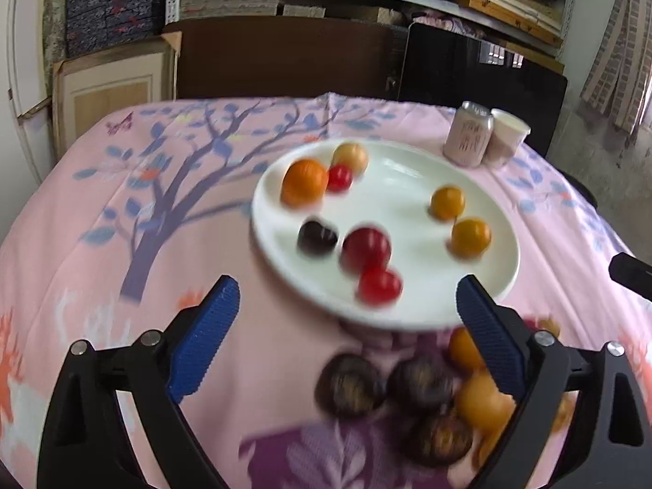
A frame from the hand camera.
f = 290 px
1. Would shifting the paper cup to the right, in the camera's view, reduce its clearance from the dark plum at pixel (318, 238)? Return JSON.
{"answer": "no"}
2. Which side of the red plum at pixel (367, 249) would I tap, left or right as seen in the image, to move it farther from the paper cup? Return JSON.
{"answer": "right"}
3. Towing the dark plum at pixel (318, 238) and the paper cup away from the lens together, is the dark plum at pixel (318, 238) the trailing one? Return JSON.
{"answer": "yes"}
4. If the arm drove the camera straight at either of the paper cup or the red plum at pixel (367, 249) at the same speed, which would leave more time to stop before impact? Return JSON.
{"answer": "the paper cup"}
